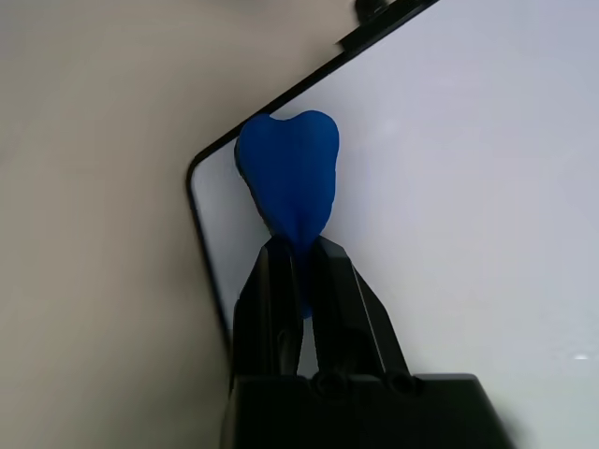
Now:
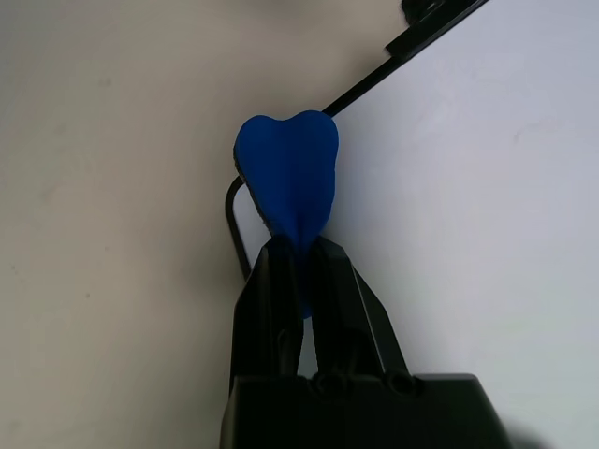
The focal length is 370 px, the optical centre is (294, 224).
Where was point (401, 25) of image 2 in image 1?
[353, 24]
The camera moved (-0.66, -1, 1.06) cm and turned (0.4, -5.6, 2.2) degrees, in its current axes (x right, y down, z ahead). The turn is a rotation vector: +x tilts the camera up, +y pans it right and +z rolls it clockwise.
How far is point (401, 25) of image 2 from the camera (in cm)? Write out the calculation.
Same point in image 1: (353, 24)
Lens distortion: small
With the camera's turn undone = (353, 24) rotated by (-0.4, 5.6, -2.2) degrees = (383, 21)
Shift in x = 383 - 401 = -18 px
Pixels from centre = 383 - 294 = 89 px
Depth = (focal length * move right - pixels from centre * move ahead) / shift = (370 * (-0.66) - 89 * 1.06) / (-18) = (-244.2 - 94.34) / (-18) = -338.54 / (-18) = 18.8 cm
